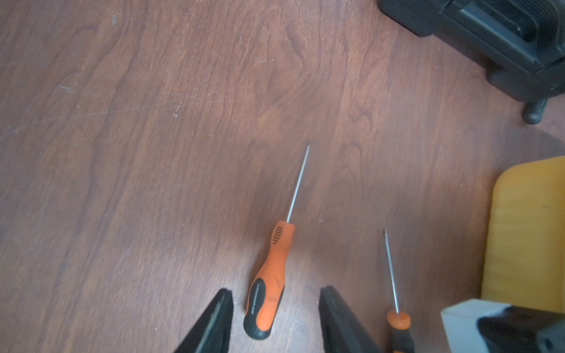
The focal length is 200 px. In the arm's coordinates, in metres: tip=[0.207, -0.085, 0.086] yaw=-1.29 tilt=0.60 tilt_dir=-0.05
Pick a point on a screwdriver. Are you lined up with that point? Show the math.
Screwdriver: pixel (267, 287)
Going straight down, the gripper lands at: (259, 253)
Error right in the picture ≈ 0.004 m
Error up in the picture ≈ -0.019 m
Picture right, in the arm's axes = (cos(yaw), sin(yaw)) = (cos(-1.29), sin(-1.29)) = (0.277, -0.961)
Picture up, in the arm's axes = (-sin(yaw), cos(yaw)) = (0.961, 0.277)
Move = error right * picture right + error up * picture up = 0.004 * (0.277, -0.961) + (-0.019) * (0.961, 0.277) = (-0.017, -0.009) m
Goal = tip + move = (0.207, -0.085) + (-0.017, -0.009) = (0.190, -0.094) m
Length of the move = sqrt((-0.017)^2 + (-0.009)^2) = 0.019 m
Lined up (within 0.02 m)? 0.019 < 0.02, so yes
